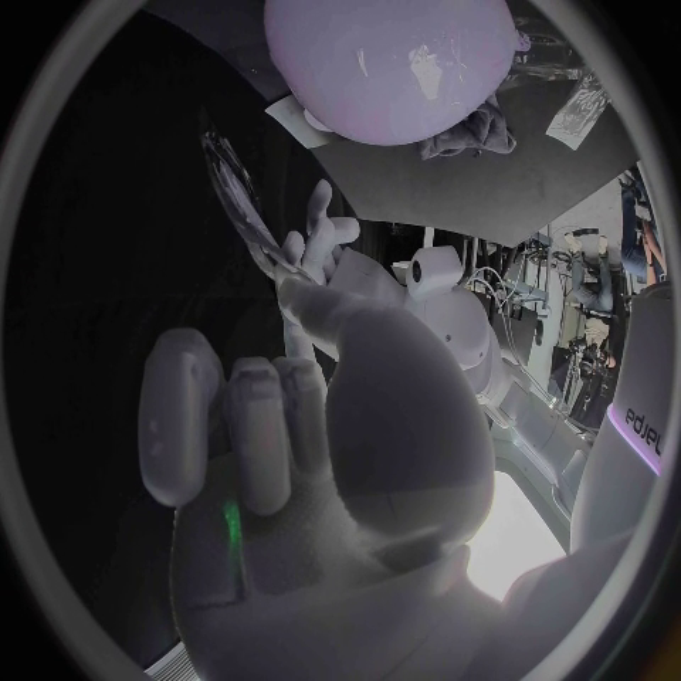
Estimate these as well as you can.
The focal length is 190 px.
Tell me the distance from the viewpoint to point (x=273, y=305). 813 millimetres.
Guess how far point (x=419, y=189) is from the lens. 423 millimetres.
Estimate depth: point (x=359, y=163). 384 millimetres.
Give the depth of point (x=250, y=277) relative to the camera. 661 millimetres.
